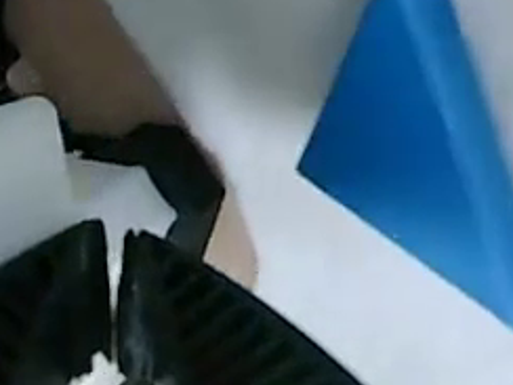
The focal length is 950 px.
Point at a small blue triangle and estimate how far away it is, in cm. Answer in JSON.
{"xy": [423, 133], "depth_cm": 10.9}
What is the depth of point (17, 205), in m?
0.14
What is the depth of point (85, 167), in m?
0.16
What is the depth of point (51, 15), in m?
0.16
